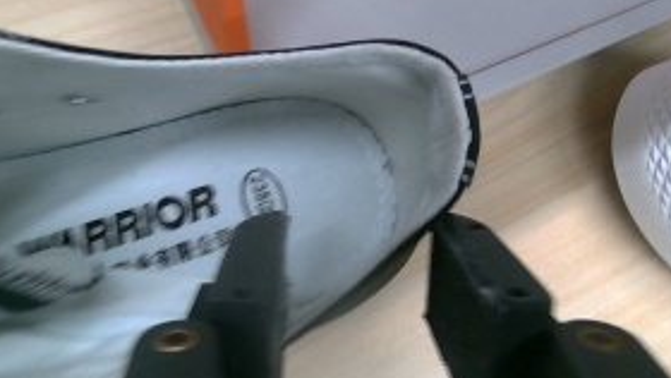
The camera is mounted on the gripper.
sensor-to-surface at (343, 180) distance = 6.0 inches
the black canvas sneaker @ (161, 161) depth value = 5.1 inches
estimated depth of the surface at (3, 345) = 4.6 inches
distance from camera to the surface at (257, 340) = 2.8 inches
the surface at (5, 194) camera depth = 4.5 inches
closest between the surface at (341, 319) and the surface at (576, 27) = the surface at (341, 319)
